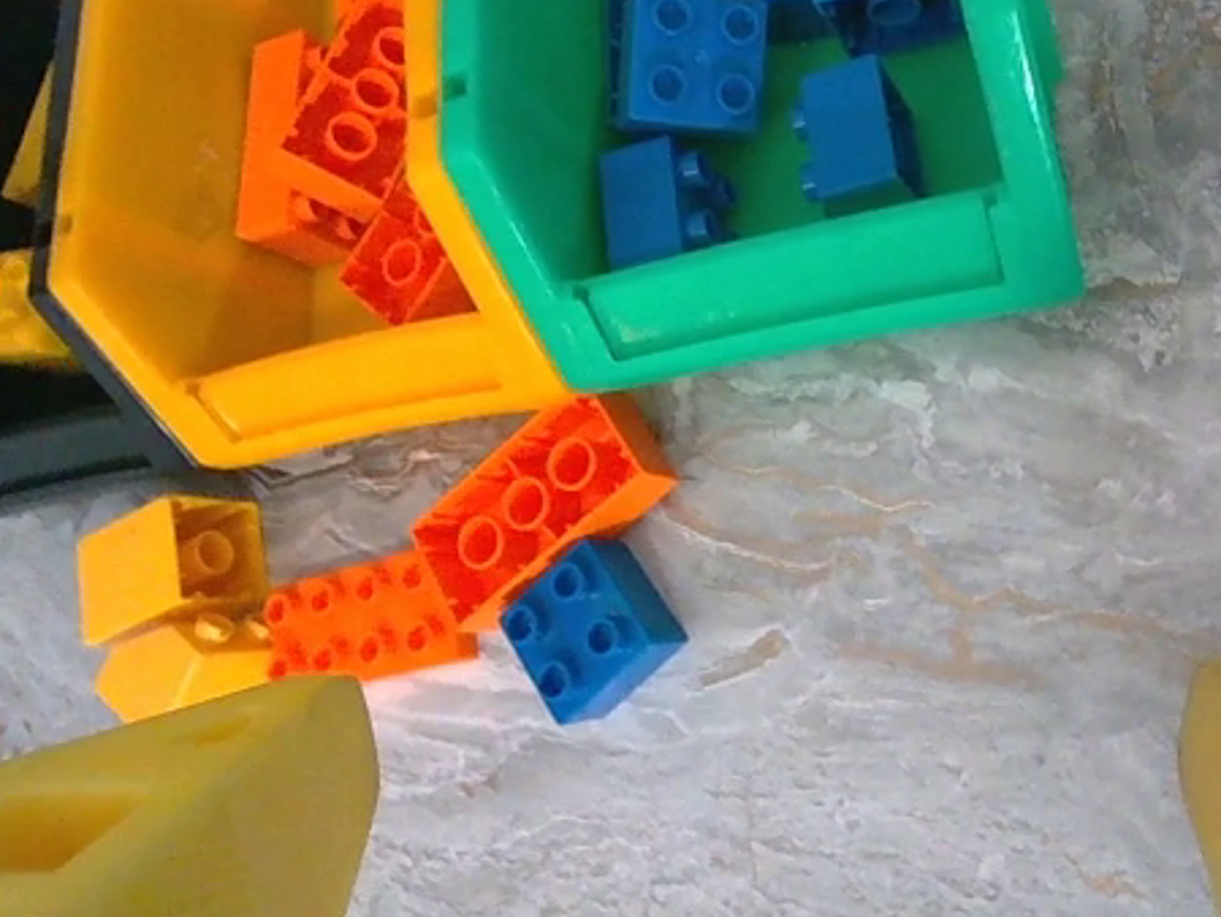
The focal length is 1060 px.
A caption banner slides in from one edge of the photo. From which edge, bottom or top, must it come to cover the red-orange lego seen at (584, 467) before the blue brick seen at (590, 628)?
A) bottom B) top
B)
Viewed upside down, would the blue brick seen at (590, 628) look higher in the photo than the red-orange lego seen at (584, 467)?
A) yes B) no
A)
